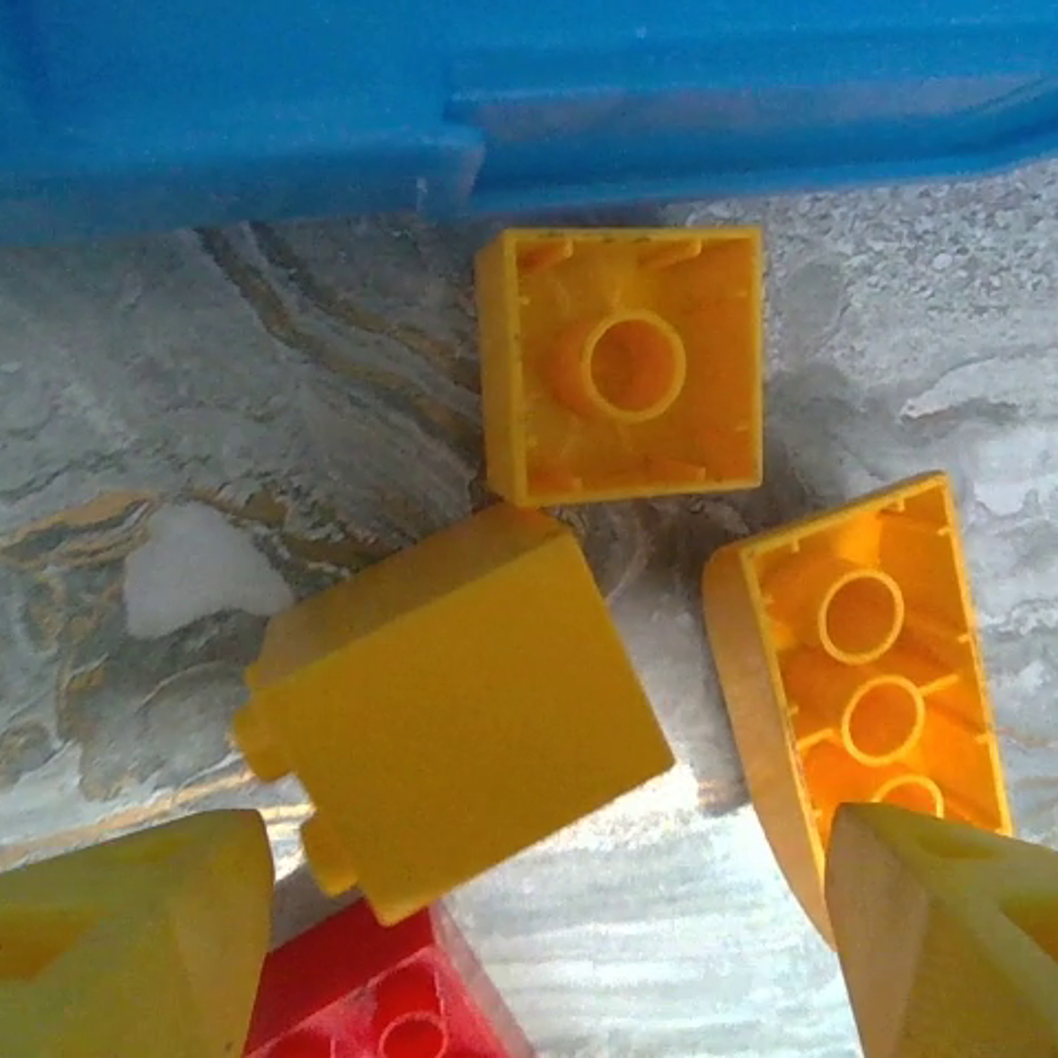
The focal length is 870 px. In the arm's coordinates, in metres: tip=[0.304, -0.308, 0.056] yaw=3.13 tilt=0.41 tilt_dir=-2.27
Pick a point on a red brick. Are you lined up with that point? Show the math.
Red brick: pixel (380, 1003)
Spot straight below the gripper: (531, 830)
Error right in the image ≈ -0.018 m
Error up in the image ≈ -0.029 m
Image right, in the arm's axes = (cos(yaw), sin(yaw)) = (cos(3.13), sin(3.13)) = (-1.000, 0.012)
Image up, in the arm's axes = (-sin(yaw), cos(yaw)) = (-0.012, -1.000)
Move = error right · image right + error up · image up = -0.018 · (-1.000, 0.012) + (-0.029) · (-0.012, -1.000) = (0.018, 0.029) m
New position = tip + move = (0.304, -0.308) + (0.018, 0.029) = (0.322, -0.279) m
Length of the move = √(0.018² + 0.029²) = 0.034 m
Lined up (within 0.02 m)? 0.034 ≥ 0.02, so no
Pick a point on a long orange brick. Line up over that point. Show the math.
Long orange brick: pixel (871, 684)
Spot straight below the gripper: (531, 830)
Error right in the image ≈ 0.050 m
Error up in the image ≈ 0.010 m
Image right, in the arm's axes = (cos(yaw), sin(yaw)) = (cos(3.13), sin(3.13)) = (-1.000, 0.012)
Image up, in the arm's axes = (-sin(yaw), cos(yaw)) = (-0.012, -1.000)
Move = error right · image right + error up · image up = 0.050 · (-1.000, 0.012) + 0.010 · (-0.012, -1.000) = (-0.050, -0.009) m
New position = tip + move = (0.304, -0.308) + (-0.050, -0.009) = (0.254, -0.317) m
Length of the move = √((-0.050)² + (-0.009)²) = 0.051 m
Lined up before moving (within 0.02 m)? 0.051 ≥ 0.02, so no
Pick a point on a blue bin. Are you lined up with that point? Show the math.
Blue bin: pixel (481, 100)
Spot straight below the gripper: (531, 830)
Error right in the image ≈ -0.010 m
Error up in the image ≈ 0.070 m
Image right, in the arm's axes = (cos(yaw), sin(yaw)) = (cos(3.13), sin(3.13)) = (-1.000, 0.012)
Image up, in the arm's axes = (-sin(yaw), cos(yaw)) = (-0.012, -1.000)
Move = error right · image right + error up · image up = -0.010 · (-1.000, 0.012) + 0.070 · (-0.012, -1.000) = (0.009, -0.070) m
New position = tip + move = (0.304, -0.308) + (0.009, -0.070) = (0.313, -0.378) m
Length of the move = √(0.009² + (-0.070)²) = 0.071 m
Lined up (within 0.02 m)? 0.071 ≥ 0.02, so no
